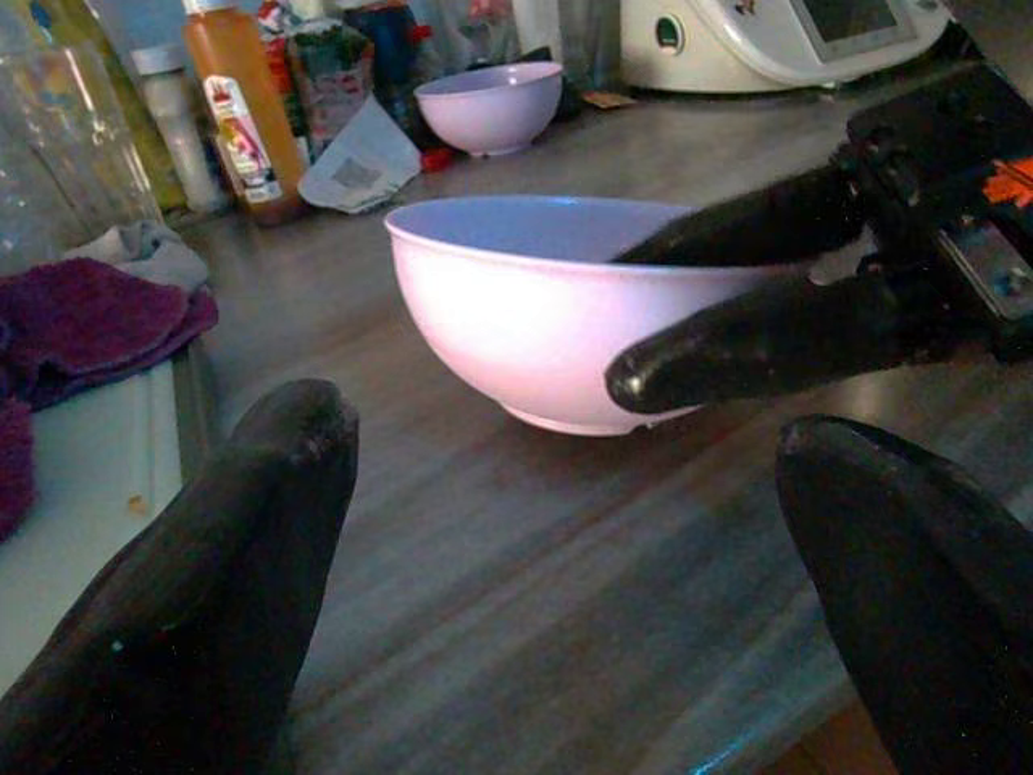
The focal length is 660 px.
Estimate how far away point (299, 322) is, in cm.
35.9
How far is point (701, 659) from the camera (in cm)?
15.4
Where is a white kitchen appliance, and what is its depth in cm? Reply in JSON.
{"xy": [719, 47], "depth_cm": 59.7}
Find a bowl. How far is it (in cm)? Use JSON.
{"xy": [489, 112], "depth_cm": 55.7}
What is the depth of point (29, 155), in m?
0.458
